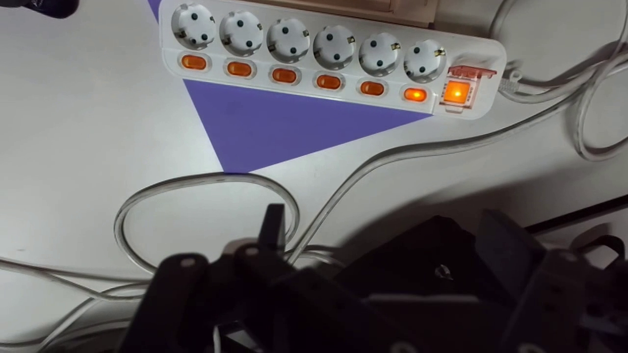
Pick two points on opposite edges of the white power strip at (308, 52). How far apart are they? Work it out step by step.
Actual size ≈ 32.1 cm
Endpoints: (160, 31), (499, 81)
Size in pixels = √((499 − 160)² + (81 − 31)²) = 343 px
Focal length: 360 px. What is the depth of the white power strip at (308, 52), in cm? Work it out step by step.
Distance from the camera = focal length × actual size / size in pixels = 360 × 32.1 / 343 = 33.7 cm
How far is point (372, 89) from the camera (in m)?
0.350
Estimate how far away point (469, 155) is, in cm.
41.9
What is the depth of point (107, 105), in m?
0.389
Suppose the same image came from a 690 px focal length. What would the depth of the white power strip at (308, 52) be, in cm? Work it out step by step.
Distance from the camera = focal length × actual size / size in pixels = 690 × 32.1 / 343 = 64.6 cm
